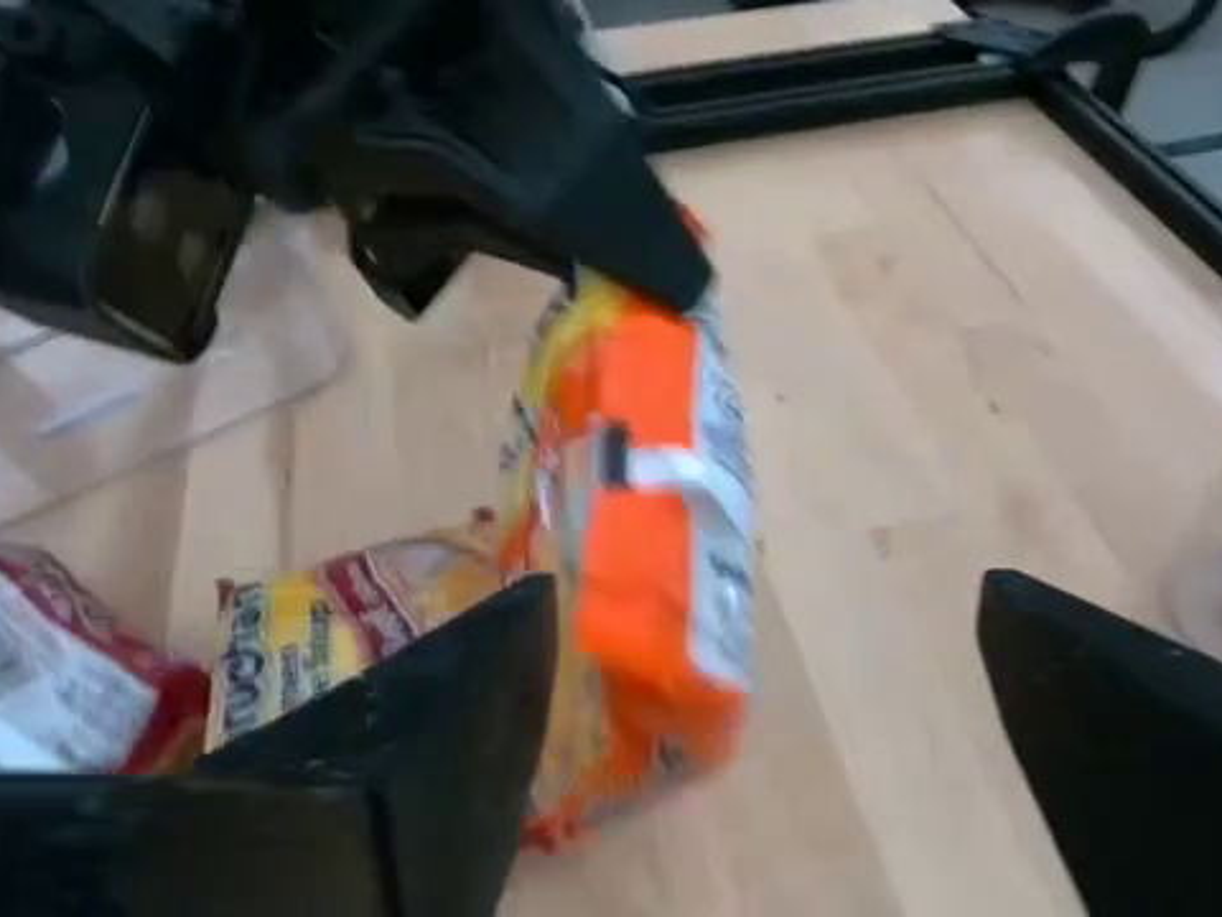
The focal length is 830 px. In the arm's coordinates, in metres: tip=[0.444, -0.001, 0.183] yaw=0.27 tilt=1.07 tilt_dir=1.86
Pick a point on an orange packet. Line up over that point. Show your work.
Orange packet: pixel (642, 551)
Where the gripper would land: (761, 684)
Offset right in the image ≈ -0.018 m
Offset up in the image ≈ 0.018 m
Image right, in the arm's axes = (cos(yaw), sin(yaw)) = (cos(0.27), sin(0.27)) = (0.964, 0.267)
Image up, in the arm's axes = (-sin(yaw), cos(yaw)) = (-0.267, 0.964)
Move = offset right * image right + offset up * image up = -0.018 * (0.964, 0.267) + 0.018 * (-0.267, 0.964) = (-0.022, 0.013) m
New position = tip + move = (0.444, -0.001) + (-0.022, 0.013) = (0.422, 0.012) m
Distance to move = sqrt((-0.022)^2 + 0.013^2) = 0.026 m
Lined up before the move (within 0.02 m)? 0.026 >= 0.02, so no
